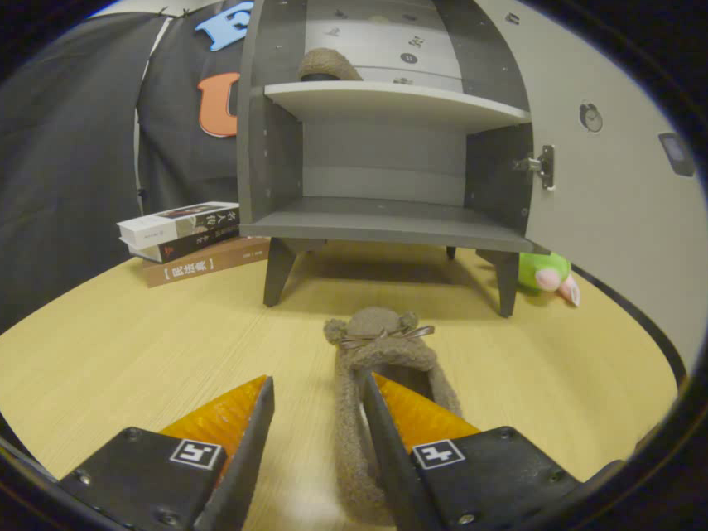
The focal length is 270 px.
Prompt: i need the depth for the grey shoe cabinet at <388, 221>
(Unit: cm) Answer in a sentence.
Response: Relative to the camera, the grey shoe cabinet at <388, 221> sits at a depth of 33.1 cm.

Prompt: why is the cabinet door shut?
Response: it isn't, the door is open

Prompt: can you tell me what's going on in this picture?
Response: a gripper is reaching toward a fuzzy brown slipper on a wooden table, with a small open grey cabinet behind it and some books stacked to the left.

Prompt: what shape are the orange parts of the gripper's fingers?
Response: roughly triangular

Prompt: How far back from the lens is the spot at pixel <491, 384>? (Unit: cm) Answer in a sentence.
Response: Measured from the camera, the spot at pixel <491, 384> is 21.9 cm away.

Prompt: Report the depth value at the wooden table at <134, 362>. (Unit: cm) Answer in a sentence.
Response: In camera coordinates, the wooden table at <134, 362> has a depth of 19.8 cm.

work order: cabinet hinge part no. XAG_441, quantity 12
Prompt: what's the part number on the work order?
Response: XAG_441

